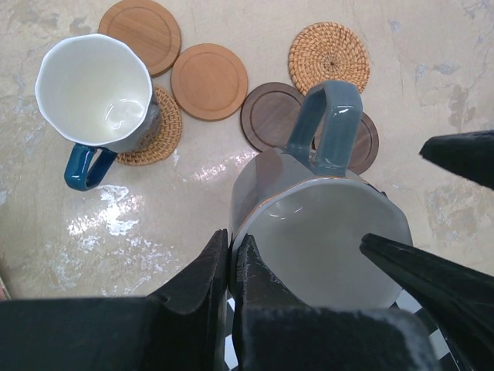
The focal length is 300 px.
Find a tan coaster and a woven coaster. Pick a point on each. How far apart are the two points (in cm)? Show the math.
Tan coaster: pixel (210, 81), depth: about 35.2 cm
Woven coaster: pixel (326, 52), depth: about 37.7 cm
Offset in the image plane: about 15.1 cm
Depth offset = 37.7 - 35.2 = 2.5 cm
Total distance = sqrt(offset in the image plane^2 + depth offset^2) = sqrt(15.1^2 + 2.5^2) = 15.3 cm
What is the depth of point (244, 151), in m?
0.364
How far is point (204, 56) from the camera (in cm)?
35.1
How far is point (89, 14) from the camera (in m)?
0.335
